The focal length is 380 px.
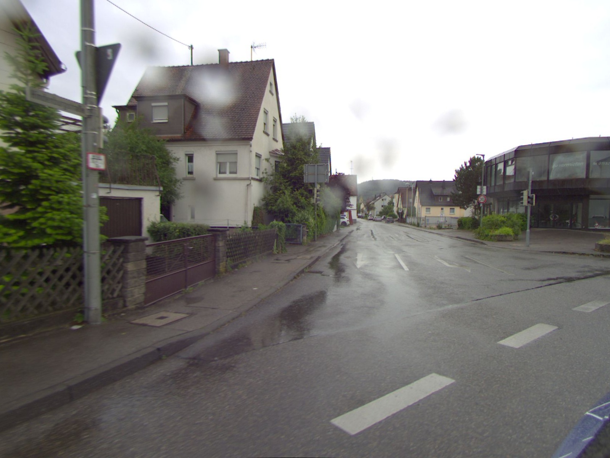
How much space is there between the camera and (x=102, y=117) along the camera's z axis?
5.25 metres

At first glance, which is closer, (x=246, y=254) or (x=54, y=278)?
(x=54, y=278)

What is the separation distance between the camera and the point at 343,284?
8.61 meters

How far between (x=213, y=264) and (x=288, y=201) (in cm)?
1227

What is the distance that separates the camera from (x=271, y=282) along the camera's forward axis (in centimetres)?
825

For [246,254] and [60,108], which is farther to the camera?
[246,254]

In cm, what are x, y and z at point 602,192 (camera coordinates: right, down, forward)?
(2747, -328, 3573)

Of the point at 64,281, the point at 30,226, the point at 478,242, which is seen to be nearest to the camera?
the point at 30,226

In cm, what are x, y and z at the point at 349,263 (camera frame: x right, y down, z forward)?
(145, 109, 1241)

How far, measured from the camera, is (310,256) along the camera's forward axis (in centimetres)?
1311

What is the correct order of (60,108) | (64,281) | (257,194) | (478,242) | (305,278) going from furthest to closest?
(478,242), (257,194), (305,278), (64,281), (60,108)

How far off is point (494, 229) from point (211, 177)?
1887 cm

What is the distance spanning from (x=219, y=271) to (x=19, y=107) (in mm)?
5027

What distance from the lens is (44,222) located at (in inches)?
195

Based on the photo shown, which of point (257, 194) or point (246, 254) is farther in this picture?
point (257, 194)

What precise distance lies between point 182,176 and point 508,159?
32.9 metres

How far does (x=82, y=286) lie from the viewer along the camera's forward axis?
4.90 meters

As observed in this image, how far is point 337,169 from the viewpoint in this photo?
133 ft

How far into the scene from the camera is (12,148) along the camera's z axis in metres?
4.81

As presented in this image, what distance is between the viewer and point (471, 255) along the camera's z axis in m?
14.5

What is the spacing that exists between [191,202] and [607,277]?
18263mm

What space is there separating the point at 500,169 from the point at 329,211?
21235 mm

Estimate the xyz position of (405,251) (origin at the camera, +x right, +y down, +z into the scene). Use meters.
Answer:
(4.36, 0.94, 16.58)
